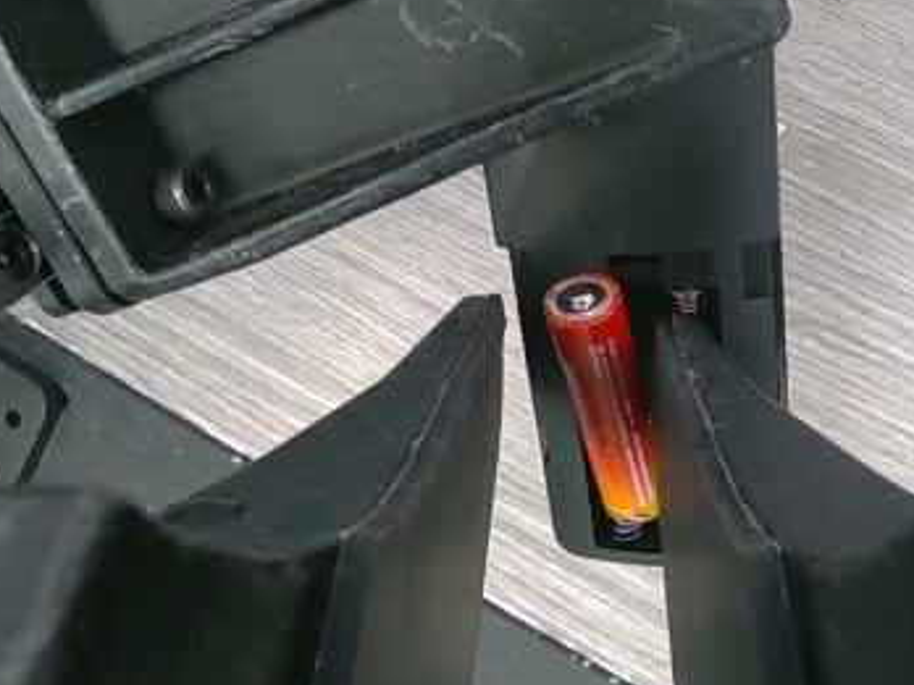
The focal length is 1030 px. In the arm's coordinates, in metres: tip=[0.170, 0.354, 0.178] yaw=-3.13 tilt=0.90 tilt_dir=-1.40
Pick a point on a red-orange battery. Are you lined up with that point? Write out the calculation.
Red-orange battery: at (584, 308)
Spot straight below the gripper: (573, 333)
Offset right in the picture ≈ 0.004 m
Offset up in the picture ≈ 0.005 m
Picture right, in the arm's axes = (cos(yaw), sin(yaw)) = (cos(-3.13), sin(-3.13)) = (-1.000, -0.012)
Picture up, in the arm's axes = (-sin(yaw), cos(yaw)) = (0.012, -1.000)
Move = offset right × picture right + offset up × picture up = 0.004 × (-1.000, -0.012) + 0.005 × (0.012, -1.000) = (-0.004, -0.005) m
Target = tip + move = (0.170, 0.354) + (-0.004, -0.005) = (0.166, 0.349) m
Distance to move = √((-0.004)² + (-0.005)²) = 0.006 m
Lined up (within 0.02 m)? 0.006 < 0.02, so yes
